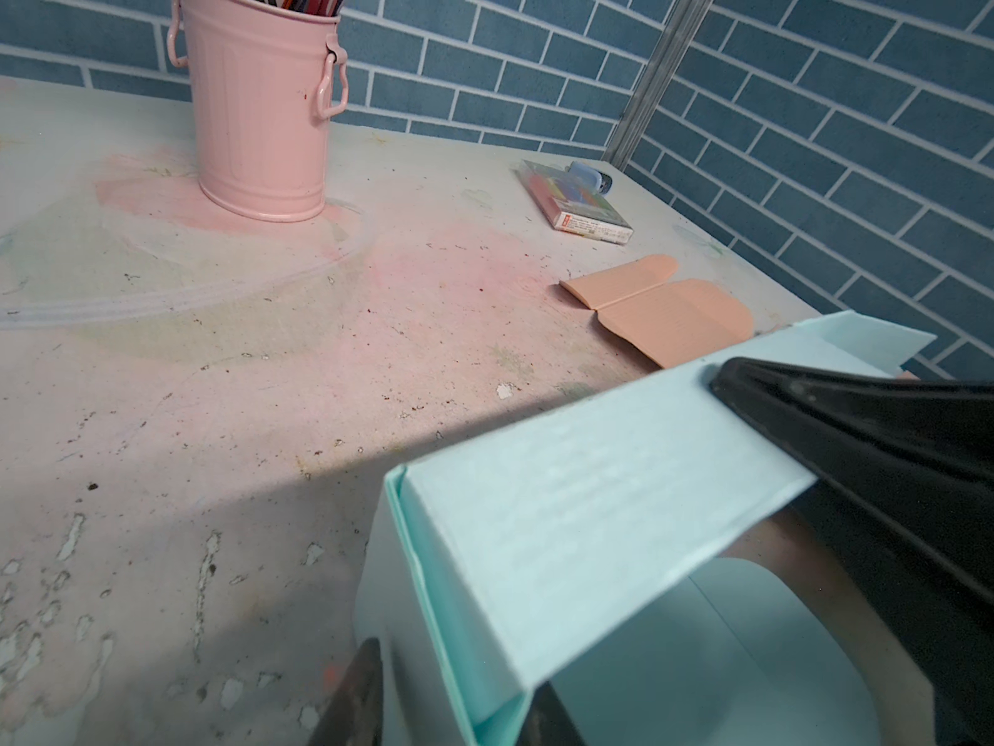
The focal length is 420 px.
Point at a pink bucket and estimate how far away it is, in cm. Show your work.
Location: (265, 53)
Edge pixels: (194, 110), (343, 110)
Size in the image = 343 - 194 = 149 px
Real size ~ 9.7 cm
Depth = focal length * real size / size in the image = 420 * 9.7 / 149 = 27.3 cm
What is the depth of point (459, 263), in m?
0.359
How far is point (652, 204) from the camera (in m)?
0.663
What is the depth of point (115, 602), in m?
0.143
